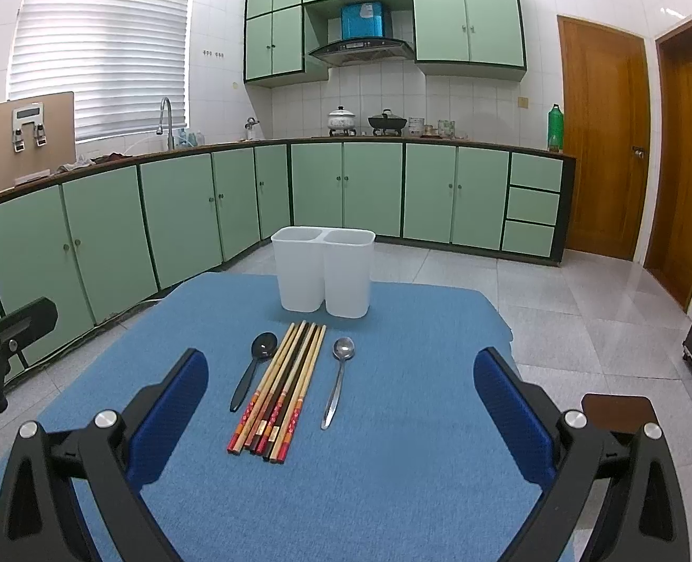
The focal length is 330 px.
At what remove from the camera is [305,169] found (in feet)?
7.87

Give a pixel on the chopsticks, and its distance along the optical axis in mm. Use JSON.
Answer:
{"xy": [280, 387], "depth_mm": 353}

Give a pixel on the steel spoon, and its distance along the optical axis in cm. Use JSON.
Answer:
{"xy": [338, 382], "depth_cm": 36.4}

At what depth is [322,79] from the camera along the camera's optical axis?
8.153ft

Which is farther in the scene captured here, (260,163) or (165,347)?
(260,163)

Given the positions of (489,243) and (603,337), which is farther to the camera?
(489,243)

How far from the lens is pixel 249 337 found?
1.476ft

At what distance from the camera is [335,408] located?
12.94 inches

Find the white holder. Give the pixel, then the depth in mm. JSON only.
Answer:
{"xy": [323, 271], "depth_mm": 481}

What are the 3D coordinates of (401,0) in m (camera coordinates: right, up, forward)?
(0.440, 2.151, 1.765)

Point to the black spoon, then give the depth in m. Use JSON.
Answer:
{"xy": [249, 374], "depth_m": 0.366}

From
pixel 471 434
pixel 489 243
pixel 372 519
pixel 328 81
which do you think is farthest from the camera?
pixel 328 81

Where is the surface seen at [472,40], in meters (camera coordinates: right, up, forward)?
(0.854, 1.580, 1.585)

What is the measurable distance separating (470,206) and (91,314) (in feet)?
7.50

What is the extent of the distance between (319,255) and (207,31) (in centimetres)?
258.8

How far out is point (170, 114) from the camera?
1.68 meters

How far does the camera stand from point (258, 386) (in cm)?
35.4

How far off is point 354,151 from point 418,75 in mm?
915

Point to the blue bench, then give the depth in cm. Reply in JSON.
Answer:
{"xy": [393, 498], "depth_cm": 22.8}

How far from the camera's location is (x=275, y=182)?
7.597ft

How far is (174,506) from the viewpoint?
200 mm

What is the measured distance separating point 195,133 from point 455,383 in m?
2.42
